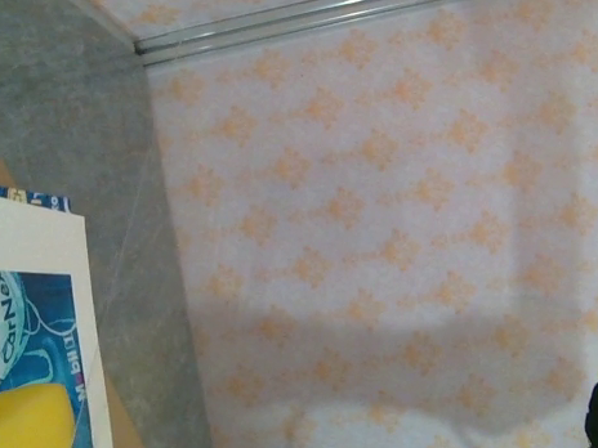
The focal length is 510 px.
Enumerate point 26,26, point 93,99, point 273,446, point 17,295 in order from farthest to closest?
point 273,446 → point 93,99 → point 26,26 → point 17,295

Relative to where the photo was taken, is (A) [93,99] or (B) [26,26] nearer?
(B) [26,26]

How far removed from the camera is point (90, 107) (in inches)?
19.76

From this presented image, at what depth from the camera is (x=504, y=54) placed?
2.192ft

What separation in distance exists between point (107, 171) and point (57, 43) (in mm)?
123

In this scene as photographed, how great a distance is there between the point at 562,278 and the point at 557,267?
0.017 meters

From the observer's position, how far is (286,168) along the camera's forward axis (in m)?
0.706

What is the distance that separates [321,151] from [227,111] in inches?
5.73

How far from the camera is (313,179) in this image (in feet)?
2.298

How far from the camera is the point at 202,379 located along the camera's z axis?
0.713 m

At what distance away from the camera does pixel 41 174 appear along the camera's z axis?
40.0 centimetres

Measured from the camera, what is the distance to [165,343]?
1.858 feet

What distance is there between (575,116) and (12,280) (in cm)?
66.6

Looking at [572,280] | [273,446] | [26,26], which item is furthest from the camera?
[273,446]

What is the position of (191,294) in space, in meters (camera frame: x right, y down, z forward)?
(-0.149, 0.098, 0.719)

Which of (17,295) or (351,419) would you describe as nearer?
(17,295)

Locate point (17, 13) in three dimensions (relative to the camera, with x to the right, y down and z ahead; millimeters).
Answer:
(-223, -167, 410)

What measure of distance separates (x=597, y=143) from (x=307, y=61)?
0.408 meters

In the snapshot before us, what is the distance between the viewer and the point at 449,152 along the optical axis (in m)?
0.676

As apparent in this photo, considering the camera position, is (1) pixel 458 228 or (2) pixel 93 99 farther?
(1) pixel 458 228

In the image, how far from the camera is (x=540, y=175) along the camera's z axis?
659 mm

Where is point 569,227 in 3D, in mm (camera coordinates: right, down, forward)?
(359, 4, 653)

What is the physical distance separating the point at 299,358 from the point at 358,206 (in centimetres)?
22.3
